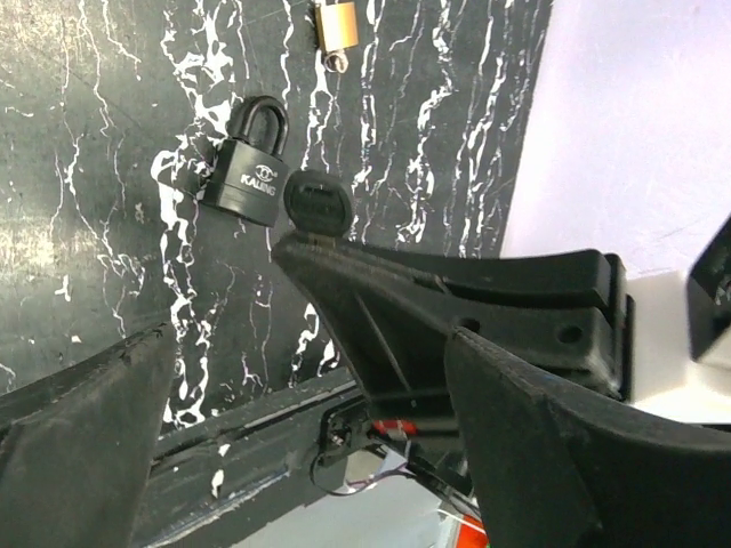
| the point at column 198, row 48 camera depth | 30.5 cm |
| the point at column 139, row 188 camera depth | 30.0 cm |
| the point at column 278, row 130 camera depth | 36.1 cm |
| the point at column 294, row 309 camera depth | 44.1 cm |
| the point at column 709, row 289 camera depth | 16.5 cm |
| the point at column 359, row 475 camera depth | 60.4 cm |
